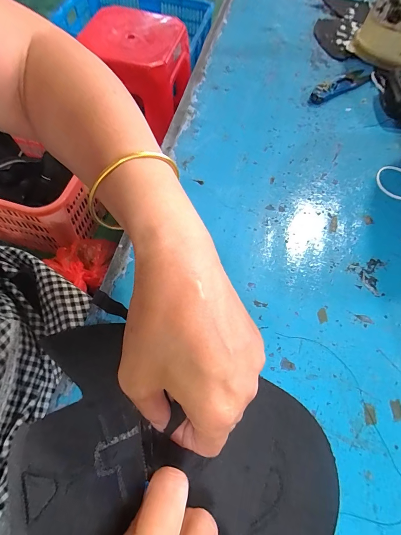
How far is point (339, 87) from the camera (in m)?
0.368
